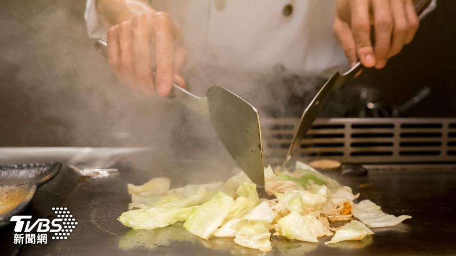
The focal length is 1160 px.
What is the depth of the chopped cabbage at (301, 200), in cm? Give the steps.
Edge pixels: (277, 200), (327, 200)
Physical size ≈ 6.1 cm
Apparent size = 327 - 277 = 50 px
Depth = focal length · physical size / apparent size = 1160 · 6.1 / 50 = 141.5 cm
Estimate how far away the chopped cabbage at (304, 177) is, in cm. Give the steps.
Edge pixels: (278, 177), (323, 180)
Physical size ≈ 5.9 cm
Apparent size = √((323 - 278)² + (180 - 177)²) = 45 px
Depth = focal length · physical size / apparent size = 1160 · 5.9 / 45 = 152.1 cm
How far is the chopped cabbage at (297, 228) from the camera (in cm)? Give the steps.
Edge pixels: (293, 211), (313, 242)
Physical size ≈ 4.4 cm
Apparent size = √((313 - 293)² + (242 - 211)²) = 37 px
Depth = focal length · physical size / apparent size = 1160 · 4.4 / 37 = 137.9 cm
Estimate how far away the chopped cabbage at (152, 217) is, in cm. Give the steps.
Edge pixels: (117, 219), (189, 216)
Physical size ≈ 8.6 cm
Apparent size = √((189 - 117)² + (219 - 216)²) = 72 px
Depth = focal length · physical size / apparent size = 1160 · 8.6 / 72 = 138.6 cm
